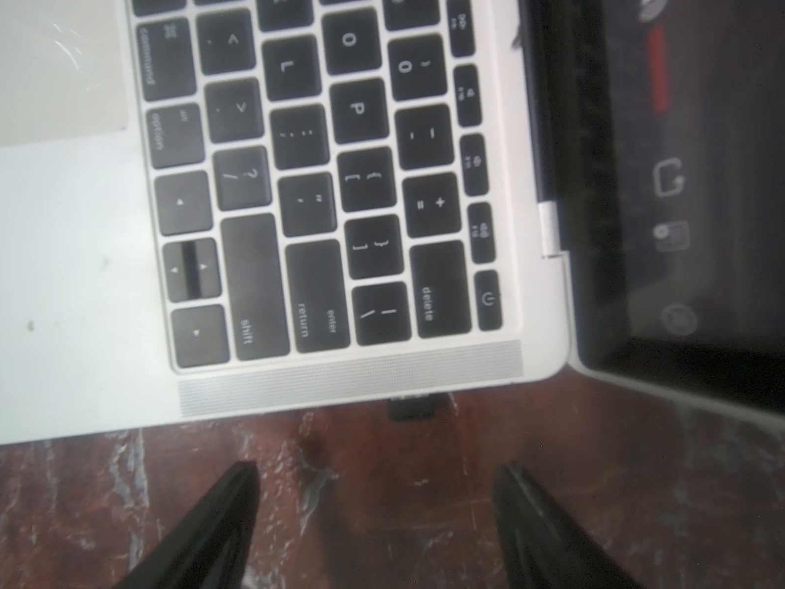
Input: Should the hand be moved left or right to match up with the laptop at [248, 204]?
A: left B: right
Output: A
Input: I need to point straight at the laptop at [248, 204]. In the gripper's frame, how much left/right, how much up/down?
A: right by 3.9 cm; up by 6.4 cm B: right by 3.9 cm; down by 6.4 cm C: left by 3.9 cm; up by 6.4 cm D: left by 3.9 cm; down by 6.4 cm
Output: C
